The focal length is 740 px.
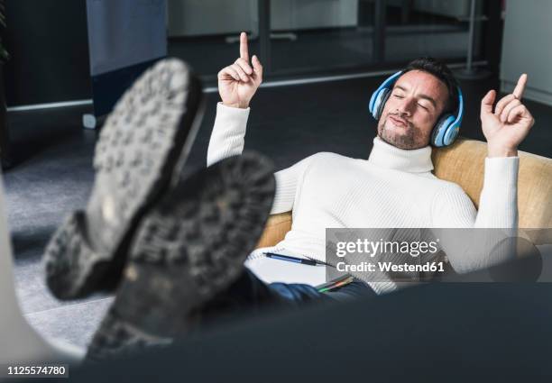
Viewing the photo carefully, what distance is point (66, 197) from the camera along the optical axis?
3561 mm

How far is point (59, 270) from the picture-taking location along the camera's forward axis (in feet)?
2.35

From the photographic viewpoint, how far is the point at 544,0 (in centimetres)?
524

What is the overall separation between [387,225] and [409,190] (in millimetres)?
112

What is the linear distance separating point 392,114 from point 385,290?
1.57 feet

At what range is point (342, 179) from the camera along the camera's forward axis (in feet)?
6.10

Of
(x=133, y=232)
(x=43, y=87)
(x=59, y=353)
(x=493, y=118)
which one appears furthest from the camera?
(x=43, y=87)

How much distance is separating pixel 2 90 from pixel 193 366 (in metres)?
3.60

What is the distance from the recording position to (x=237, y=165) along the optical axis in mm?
678

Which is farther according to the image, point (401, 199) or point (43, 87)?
point (43, 87)

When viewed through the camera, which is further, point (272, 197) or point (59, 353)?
point (272, 197)

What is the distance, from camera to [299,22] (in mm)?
6141

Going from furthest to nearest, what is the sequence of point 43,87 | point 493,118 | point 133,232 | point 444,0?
point 444,0 > point 43,87 > point 493,118 > point 133,232

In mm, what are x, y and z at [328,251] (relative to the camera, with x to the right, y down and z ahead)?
(126, 144, 1772)

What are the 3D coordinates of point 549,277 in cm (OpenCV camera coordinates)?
(49, 15, 134)

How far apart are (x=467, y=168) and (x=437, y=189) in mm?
205

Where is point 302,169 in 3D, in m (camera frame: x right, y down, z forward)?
(0.07, -0.06, 1.93)

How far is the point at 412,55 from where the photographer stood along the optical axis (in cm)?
657

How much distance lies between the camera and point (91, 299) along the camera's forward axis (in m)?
2.49

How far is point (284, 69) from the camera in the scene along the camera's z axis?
20.0ft

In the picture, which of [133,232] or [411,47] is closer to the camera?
[133,232]

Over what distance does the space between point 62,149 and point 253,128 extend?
47.4 inches

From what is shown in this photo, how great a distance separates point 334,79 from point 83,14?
2.16 meters
